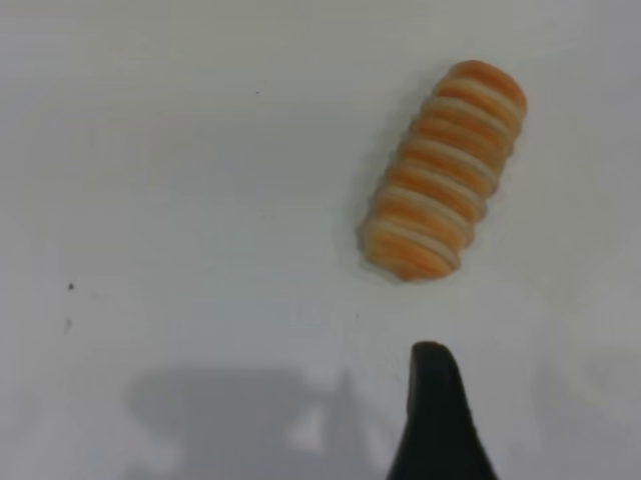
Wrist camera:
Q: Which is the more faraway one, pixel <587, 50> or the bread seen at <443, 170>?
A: Pixel <587, 50>.
